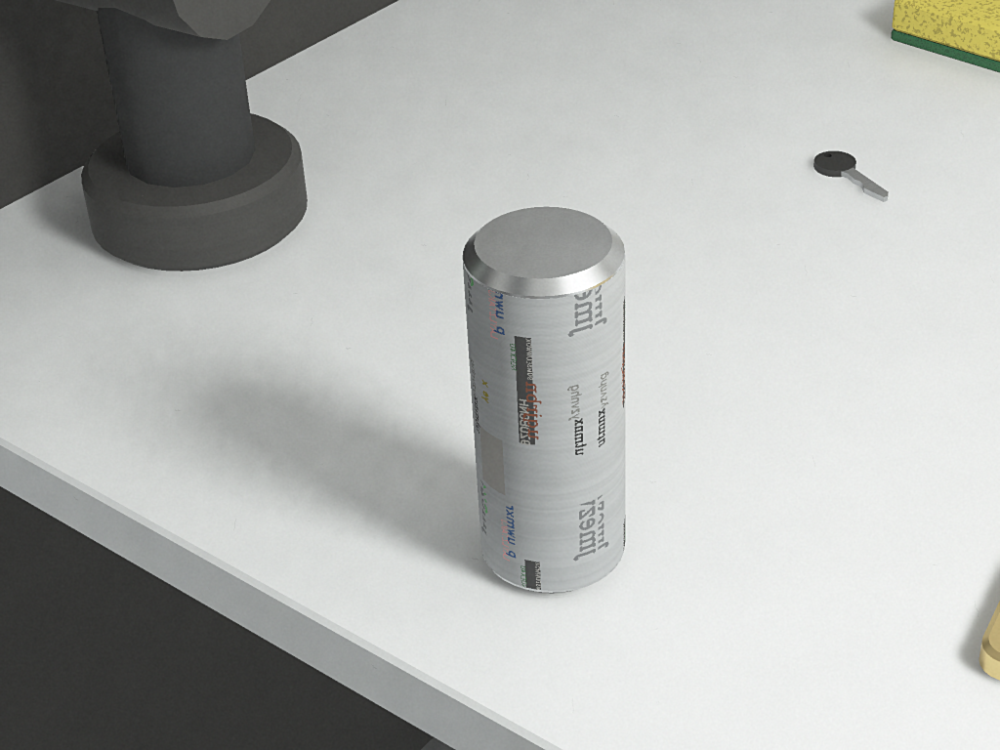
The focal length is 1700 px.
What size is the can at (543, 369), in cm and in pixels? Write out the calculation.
True size ≈ 13.9 cm
Endpoints: (543, 207), (543, 592)
Size in the image = 592 - 207 = 385 px
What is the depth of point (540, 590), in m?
0.608
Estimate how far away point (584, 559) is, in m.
0.602
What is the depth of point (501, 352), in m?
0.552
